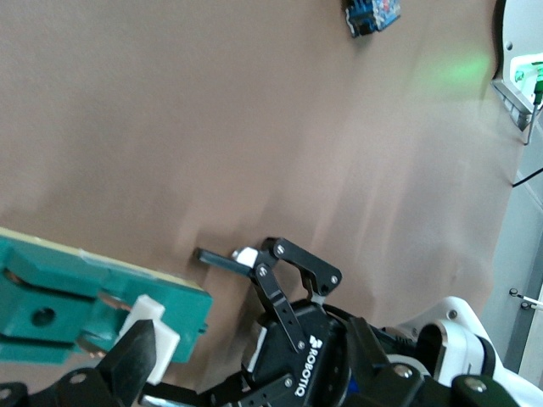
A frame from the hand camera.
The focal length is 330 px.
<question>The white toggle located at x=165, y=342 — depth?</question>
<answer>15.5 centimetres.</answer>
<question>In this picture, the white toggle located at x=165, y=342 is left of the gripper or right?</question>
<answer>Left.</answer>
